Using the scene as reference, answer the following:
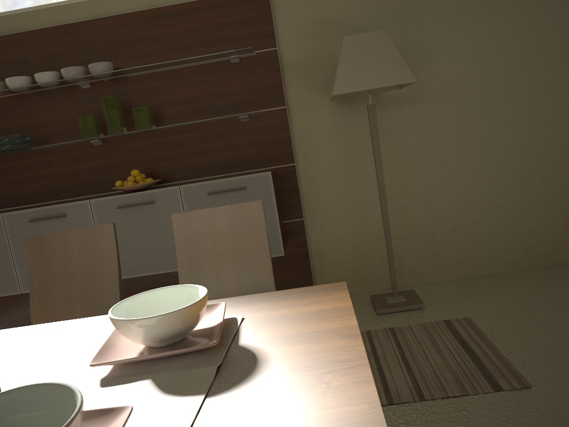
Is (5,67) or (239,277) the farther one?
(5,67)

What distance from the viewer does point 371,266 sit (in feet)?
12.1

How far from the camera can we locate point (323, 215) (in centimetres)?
363

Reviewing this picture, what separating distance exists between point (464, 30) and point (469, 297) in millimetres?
1821

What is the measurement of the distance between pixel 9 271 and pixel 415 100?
306 cm

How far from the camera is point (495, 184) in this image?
3545 mm

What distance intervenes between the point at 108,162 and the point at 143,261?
81 centimetres

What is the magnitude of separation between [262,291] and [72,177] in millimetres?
2383

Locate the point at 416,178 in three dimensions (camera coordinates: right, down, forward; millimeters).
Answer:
(953, -255, 3559)

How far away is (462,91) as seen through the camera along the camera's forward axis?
11.3 feet

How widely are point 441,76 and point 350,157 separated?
835mm

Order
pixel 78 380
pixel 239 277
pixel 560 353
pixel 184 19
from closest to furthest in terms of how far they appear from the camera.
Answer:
pixel 78 380 → pixel 239 277 → pixel 560 353 → pixel 184 19

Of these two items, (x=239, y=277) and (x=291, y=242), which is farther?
(x=291, y=242)

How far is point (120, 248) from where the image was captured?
333cm

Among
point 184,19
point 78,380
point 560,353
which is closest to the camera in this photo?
point 78,380

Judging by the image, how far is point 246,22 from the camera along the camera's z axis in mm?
3401

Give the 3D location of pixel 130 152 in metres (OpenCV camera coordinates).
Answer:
(-1.11, -0.44, 3.57)

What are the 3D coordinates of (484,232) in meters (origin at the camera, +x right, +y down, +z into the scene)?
(1.46, 0.14, 3.60)

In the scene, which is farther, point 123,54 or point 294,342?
point 123,54

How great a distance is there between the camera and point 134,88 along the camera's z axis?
3.50 metres

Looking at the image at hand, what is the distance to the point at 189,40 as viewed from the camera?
11.3 feet

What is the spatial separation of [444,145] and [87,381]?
305cm

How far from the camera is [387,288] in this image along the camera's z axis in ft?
12.1
